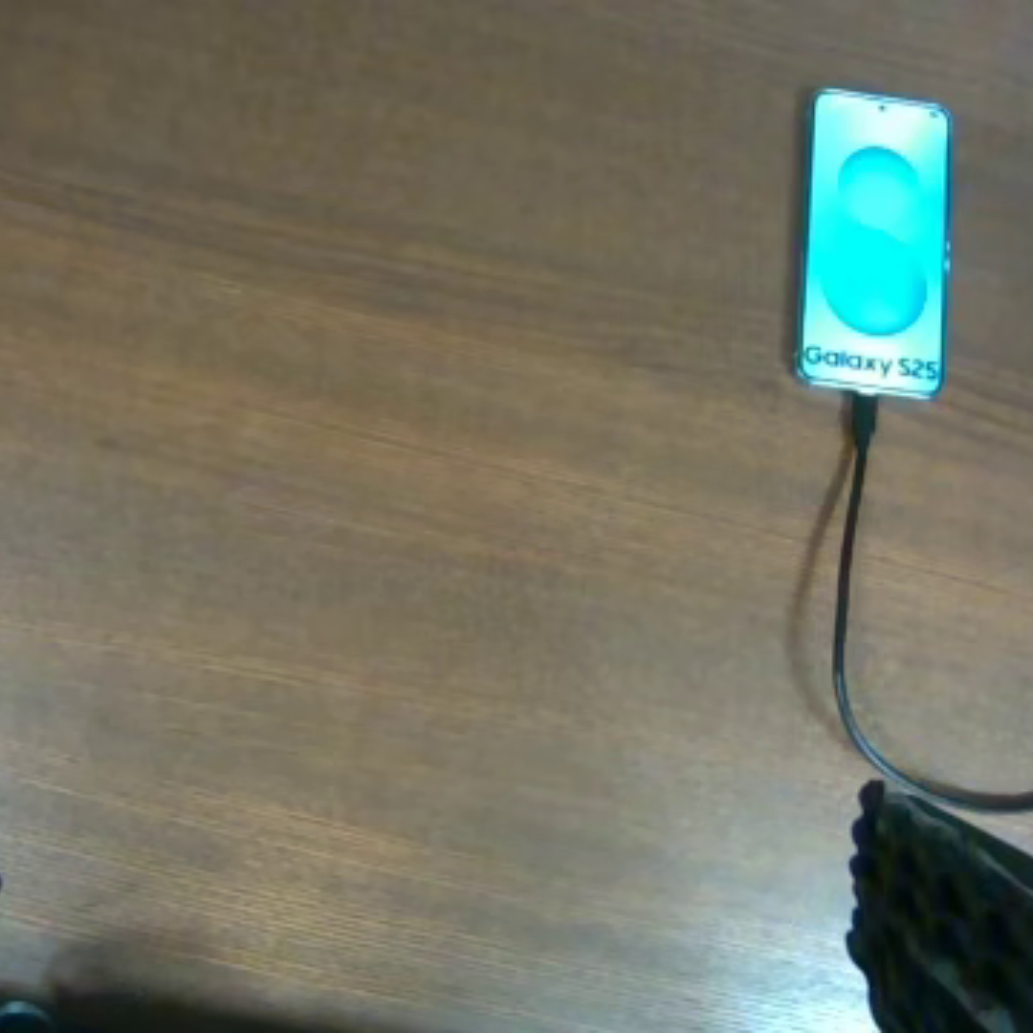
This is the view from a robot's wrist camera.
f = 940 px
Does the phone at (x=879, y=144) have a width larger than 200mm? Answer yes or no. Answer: No
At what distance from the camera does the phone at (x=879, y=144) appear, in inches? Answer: 17.5in
